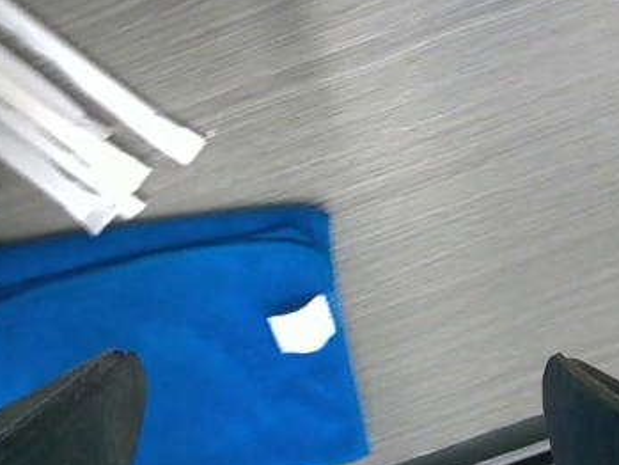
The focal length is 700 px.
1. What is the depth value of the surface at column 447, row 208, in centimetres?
33.7 cm
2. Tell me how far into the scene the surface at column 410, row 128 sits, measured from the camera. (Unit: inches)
12.6 in
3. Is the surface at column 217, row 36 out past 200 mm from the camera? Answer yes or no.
yes
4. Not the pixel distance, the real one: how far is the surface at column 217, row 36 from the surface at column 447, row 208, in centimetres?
13.2 cm
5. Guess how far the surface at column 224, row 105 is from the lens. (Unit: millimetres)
309 mm
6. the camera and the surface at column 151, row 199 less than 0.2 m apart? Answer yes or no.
no
